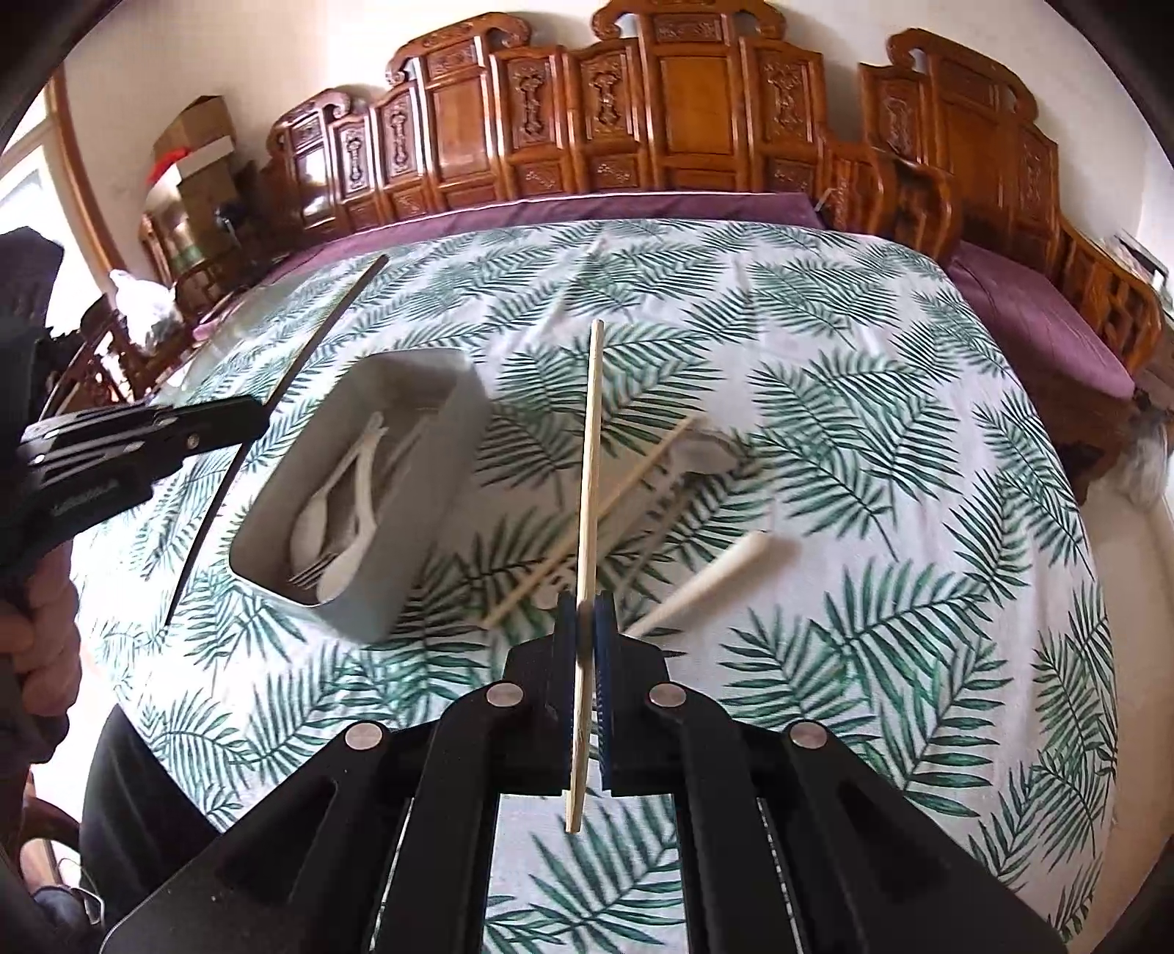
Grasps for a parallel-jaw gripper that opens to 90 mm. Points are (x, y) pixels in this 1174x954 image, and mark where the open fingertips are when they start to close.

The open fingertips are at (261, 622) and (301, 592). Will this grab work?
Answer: No

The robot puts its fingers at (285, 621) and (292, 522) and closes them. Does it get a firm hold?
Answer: No

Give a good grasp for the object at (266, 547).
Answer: [[250, 603], [329, 531]]

